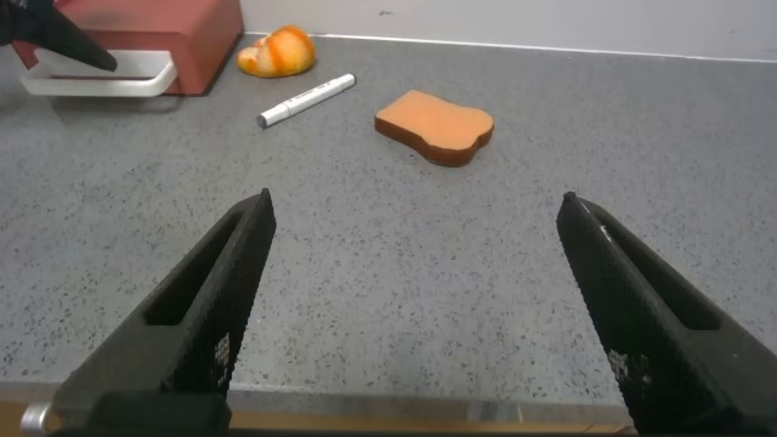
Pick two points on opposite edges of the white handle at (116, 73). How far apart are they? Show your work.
Physical size ≈ 15.6 cm
Edge pixels: (26, 72), (176, 74)
Size in pixels = sqrt((176 - 26)^2 + (74 - 72)^2) = 150 px
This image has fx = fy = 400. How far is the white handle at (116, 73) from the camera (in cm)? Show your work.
Distance = focal length * physical size / size in pixels = 400 * 15.6 / 150 = 41.6 cm
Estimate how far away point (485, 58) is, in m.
0.587
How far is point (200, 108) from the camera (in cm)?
46.7
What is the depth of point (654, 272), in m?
0.086
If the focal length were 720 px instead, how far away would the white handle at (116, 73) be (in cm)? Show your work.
Distance = focal length * physical size / size in pixels = 720 * 15.6 / 150 = 74.9 cm
